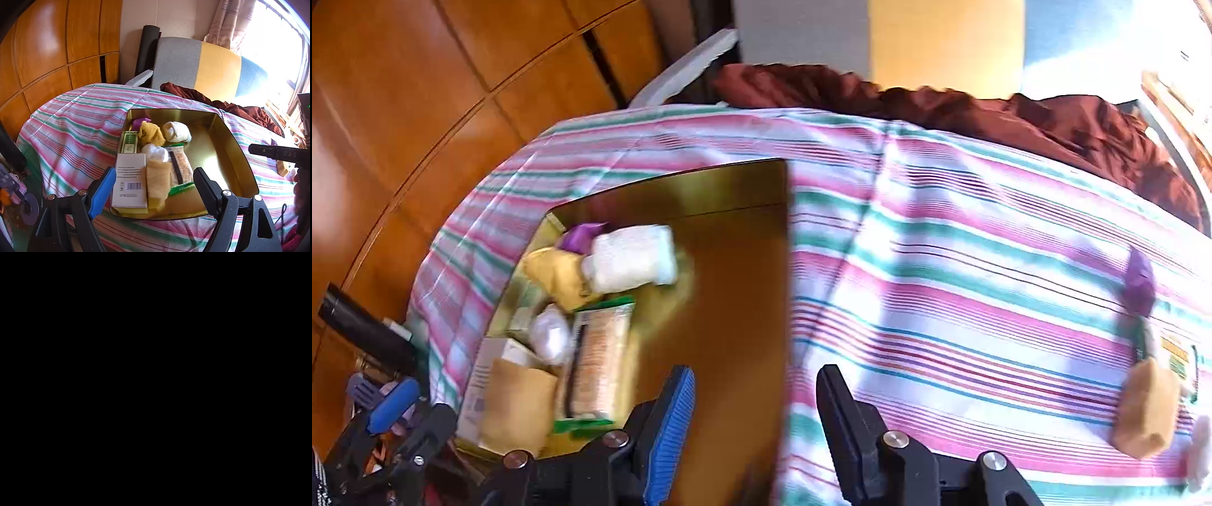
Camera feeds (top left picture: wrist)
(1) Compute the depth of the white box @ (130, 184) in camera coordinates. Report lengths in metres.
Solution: Looks like 0.166 m.
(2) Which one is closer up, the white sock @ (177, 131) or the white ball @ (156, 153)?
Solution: Looks like the white ball.
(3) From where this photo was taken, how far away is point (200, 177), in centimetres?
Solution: About 9.7 cm from the camera.
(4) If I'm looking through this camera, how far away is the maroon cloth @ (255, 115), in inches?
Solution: About 21.1 in from the camera.
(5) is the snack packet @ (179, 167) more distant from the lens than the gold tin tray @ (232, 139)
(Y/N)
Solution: N
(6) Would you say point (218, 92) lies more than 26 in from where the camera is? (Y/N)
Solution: Y
